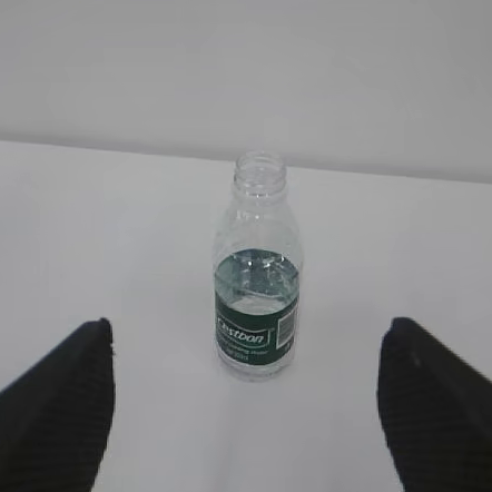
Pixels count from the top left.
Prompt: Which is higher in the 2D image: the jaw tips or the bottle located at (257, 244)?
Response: the bottle located at (257, 244)

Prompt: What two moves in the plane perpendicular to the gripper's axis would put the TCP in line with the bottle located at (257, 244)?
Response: 12 mm to the right, 72 mm down

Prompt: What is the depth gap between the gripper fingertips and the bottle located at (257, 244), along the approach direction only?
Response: 190 mm

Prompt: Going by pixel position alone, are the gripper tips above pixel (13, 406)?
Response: yes

